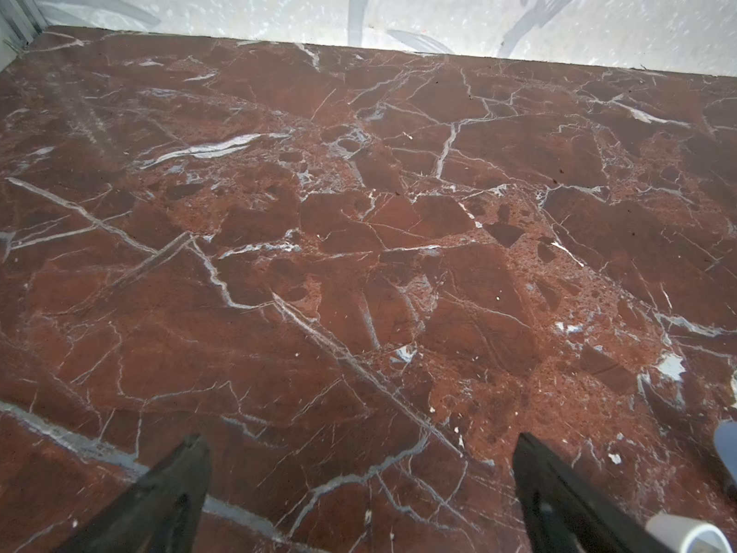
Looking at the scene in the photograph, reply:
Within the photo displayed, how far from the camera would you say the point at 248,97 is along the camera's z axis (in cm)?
30.8

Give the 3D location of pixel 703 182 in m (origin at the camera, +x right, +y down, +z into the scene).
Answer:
(0.323, -0.085, 0.308)

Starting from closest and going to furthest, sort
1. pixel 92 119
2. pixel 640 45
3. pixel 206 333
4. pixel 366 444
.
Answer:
pixel 366 444, pixel 206 333, pixel 92 119, pixel 640 45

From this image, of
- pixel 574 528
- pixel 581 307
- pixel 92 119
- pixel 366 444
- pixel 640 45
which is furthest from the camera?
pixel 640 45

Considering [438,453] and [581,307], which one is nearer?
[438,453]

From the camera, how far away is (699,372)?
0.676 feet

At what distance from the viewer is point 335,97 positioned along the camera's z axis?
1.053 ft

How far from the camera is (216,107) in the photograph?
0.968 feet

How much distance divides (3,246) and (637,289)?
444mm

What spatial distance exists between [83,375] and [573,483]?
224mm

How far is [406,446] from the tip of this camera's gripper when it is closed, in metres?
0.08

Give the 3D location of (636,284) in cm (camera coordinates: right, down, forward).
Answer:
(20.0, 0.6, 23.7)

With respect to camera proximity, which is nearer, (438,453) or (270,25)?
(438,453)

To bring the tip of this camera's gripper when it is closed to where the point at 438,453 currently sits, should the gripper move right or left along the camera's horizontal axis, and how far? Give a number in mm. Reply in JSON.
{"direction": "right", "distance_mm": 40}

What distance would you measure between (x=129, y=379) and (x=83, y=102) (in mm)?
268

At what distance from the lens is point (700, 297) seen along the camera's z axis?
0.24m

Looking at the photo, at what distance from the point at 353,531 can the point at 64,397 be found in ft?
0.54

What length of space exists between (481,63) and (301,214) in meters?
0.31

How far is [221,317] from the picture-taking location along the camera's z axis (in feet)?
0.63

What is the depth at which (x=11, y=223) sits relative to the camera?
20.9 centimetres

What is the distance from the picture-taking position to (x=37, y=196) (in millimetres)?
223

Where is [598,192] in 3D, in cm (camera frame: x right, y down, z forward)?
(20.7, -7.1, 28.5)

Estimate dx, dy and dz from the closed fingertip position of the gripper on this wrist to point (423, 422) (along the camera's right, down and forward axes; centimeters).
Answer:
(3.4, 2.5, 7.9)

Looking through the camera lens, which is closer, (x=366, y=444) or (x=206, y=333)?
(x=366, y=444)

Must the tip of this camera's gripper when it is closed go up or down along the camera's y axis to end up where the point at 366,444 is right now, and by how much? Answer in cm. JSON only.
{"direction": "down", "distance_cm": 3.3}

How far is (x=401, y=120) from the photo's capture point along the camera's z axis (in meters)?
0.31

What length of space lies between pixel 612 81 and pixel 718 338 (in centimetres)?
32.3
